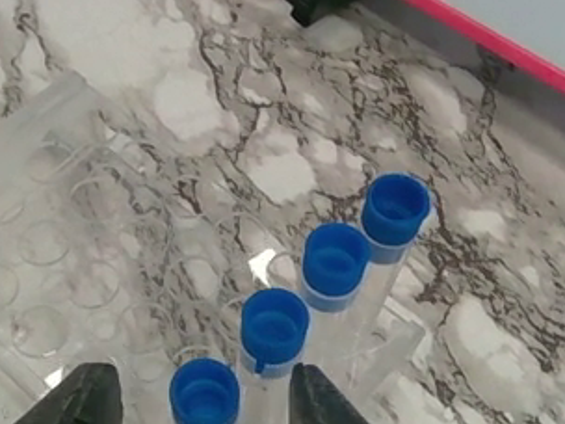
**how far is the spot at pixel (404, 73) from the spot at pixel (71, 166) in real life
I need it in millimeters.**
Estimated: 126 mm.

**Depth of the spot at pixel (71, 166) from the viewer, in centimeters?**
About 27.1 cm from the camera.

